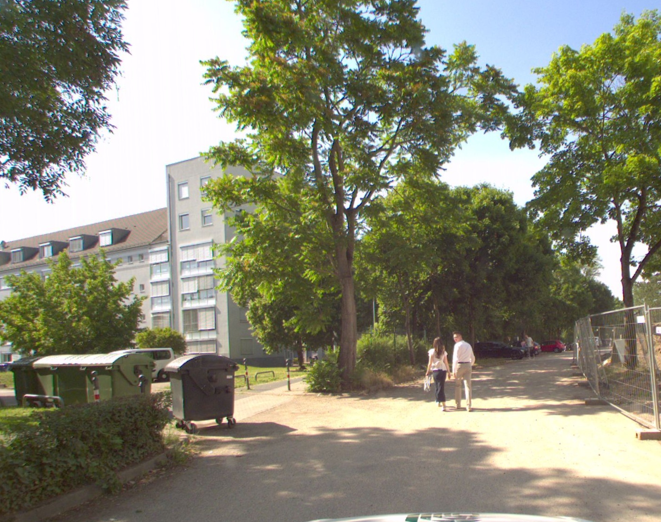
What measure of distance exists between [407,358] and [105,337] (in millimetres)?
22893

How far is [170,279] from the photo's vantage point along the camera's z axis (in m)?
49.9

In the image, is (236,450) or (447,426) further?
(447,426)

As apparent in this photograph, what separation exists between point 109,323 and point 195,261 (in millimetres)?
14321

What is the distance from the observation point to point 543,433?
21.1 ft

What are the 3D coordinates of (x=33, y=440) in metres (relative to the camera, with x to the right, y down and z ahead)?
(-2.78, 1.74, 4.92)

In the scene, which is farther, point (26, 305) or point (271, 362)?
point (271, 362)

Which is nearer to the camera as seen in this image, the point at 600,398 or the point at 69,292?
the point at 600,398

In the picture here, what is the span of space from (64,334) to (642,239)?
117 feet

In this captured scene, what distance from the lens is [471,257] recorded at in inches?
932

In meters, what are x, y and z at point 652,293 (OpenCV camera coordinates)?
(48.10, 4.03, 59.63)

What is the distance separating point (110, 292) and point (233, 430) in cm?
3314

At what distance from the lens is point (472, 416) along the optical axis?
8565 mm

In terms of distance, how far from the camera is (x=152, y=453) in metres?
6.38

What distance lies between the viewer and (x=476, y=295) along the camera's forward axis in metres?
26.8

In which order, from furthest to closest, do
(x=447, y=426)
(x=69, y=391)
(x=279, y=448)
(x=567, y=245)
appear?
(x=567, y=245) → (x=69, y=391) → (x=447, y=426) → (x=279, y=448)

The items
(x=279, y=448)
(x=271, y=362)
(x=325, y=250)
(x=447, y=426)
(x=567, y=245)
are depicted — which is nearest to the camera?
(x=279, y=448)

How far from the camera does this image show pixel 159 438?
6.61 metres

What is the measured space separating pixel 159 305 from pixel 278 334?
980 inches

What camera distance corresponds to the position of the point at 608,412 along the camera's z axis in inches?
305

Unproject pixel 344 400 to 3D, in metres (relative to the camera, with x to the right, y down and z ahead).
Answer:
(0.39, 3.80, 12.46)

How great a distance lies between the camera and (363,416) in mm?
9421

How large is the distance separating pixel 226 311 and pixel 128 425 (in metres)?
39.9
